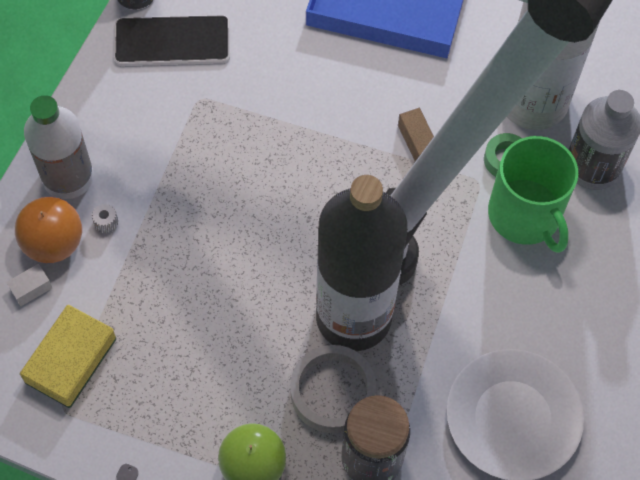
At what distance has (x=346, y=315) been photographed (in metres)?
1.341

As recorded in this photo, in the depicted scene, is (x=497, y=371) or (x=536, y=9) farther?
(x=497, y=371)

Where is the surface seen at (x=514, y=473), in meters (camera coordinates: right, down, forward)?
(0.209, 0.251, 1.360)

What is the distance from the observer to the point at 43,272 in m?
1.447

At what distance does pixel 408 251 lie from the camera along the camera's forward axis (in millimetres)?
1450

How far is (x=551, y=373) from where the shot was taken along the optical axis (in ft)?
4.627

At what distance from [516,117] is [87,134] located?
52.6cm

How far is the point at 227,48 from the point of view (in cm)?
159.8

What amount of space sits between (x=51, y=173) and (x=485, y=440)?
1.892 ft

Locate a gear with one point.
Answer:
[107, 214]

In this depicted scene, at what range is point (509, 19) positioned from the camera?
1633 millimetres

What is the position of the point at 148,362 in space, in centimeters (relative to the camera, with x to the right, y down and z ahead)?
(-19.3, 13.8, 142.5)

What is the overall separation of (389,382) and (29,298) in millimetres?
422

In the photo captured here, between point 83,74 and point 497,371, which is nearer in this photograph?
point 497,371

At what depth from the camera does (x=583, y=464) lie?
1.381 m

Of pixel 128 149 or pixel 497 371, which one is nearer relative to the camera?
pixel 497 371

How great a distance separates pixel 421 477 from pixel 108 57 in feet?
2.157

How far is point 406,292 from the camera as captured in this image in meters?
1.466

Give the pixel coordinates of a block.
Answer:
(29, 285)
